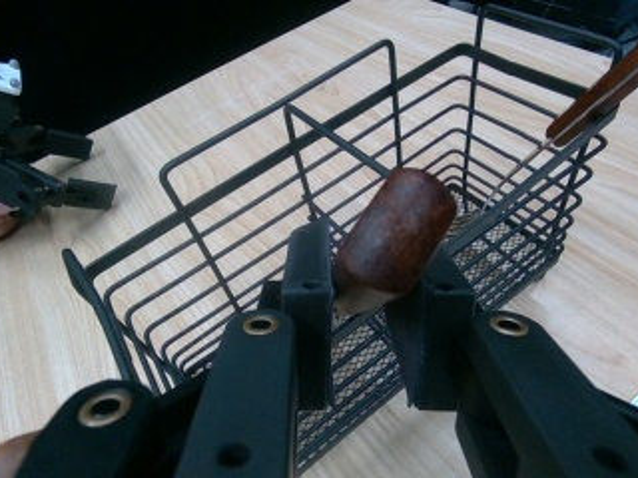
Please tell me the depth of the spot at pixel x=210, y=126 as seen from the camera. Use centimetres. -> 44.1 centimetres from the camera.
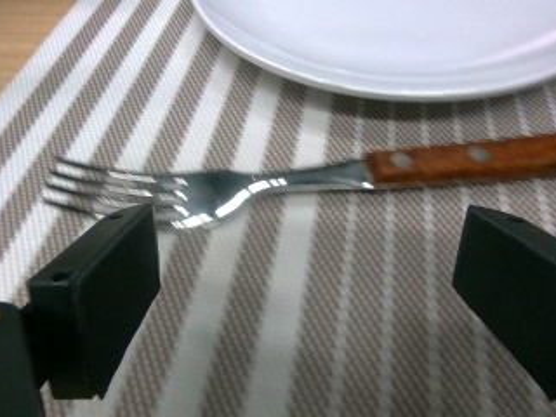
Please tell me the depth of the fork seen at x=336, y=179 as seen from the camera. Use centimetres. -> 13.1 centimetres from the camera.
